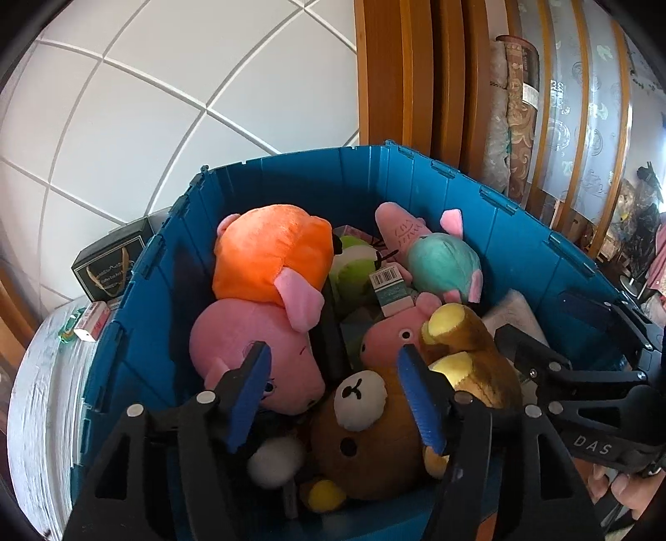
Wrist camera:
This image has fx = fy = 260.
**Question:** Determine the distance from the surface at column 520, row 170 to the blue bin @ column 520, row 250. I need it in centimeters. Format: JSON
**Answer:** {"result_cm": 95.2}

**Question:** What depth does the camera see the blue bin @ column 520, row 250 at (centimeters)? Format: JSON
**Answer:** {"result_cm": 22.8}

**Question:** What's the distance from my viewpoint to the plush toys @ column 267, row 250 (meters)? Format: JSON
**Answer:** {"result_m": 0.199}

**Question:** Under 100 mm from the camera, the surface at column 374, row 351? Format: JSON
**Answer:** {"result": false}

